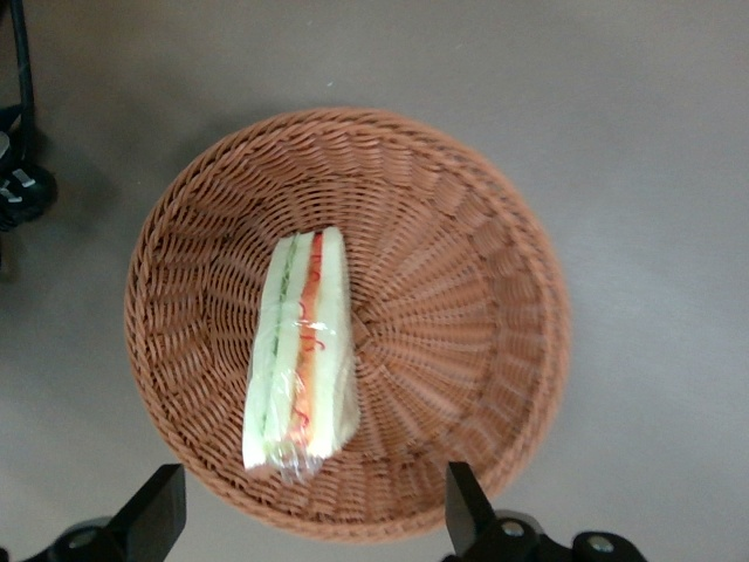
To fit around the reddish wicker basket, the fingers should spread 29.5 centimeters.
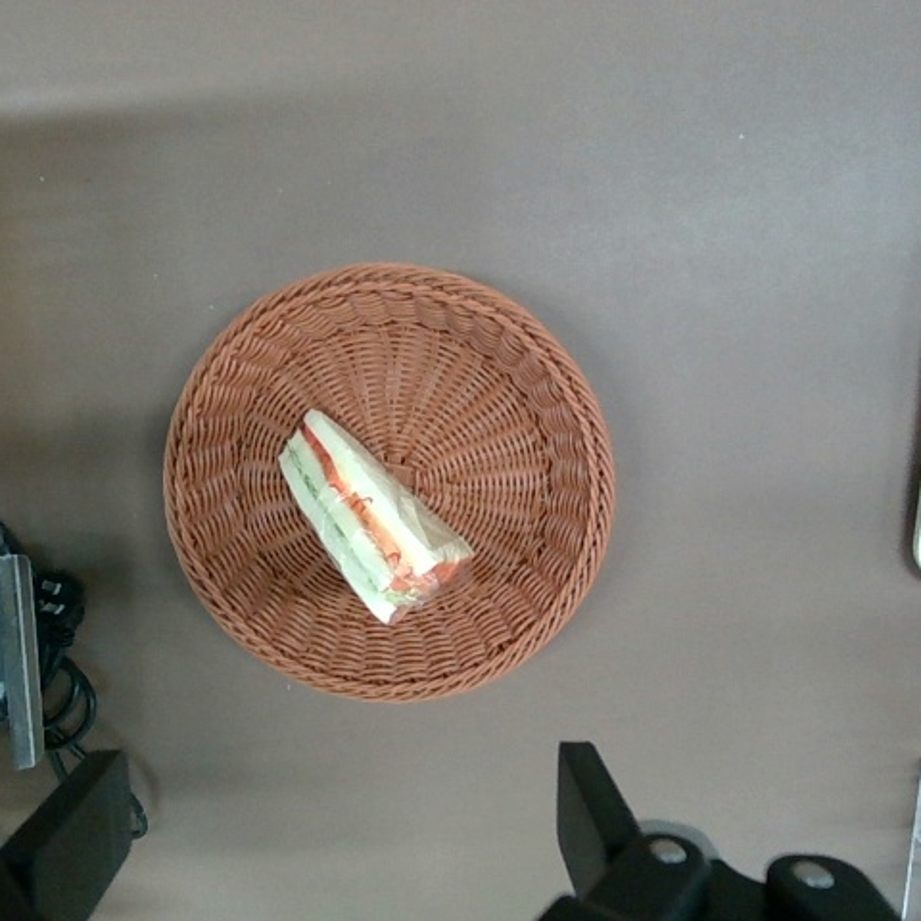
To fit around the basket, the fingers should spread 29.5 centimeters.
